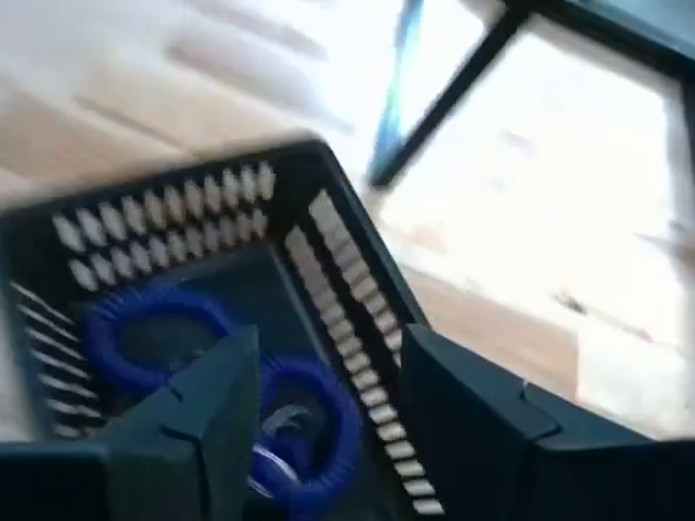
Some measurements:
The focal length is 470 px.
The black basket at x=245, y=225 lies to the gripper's left.
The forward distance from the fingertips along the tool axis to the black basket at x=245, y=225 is 0.088 metres.
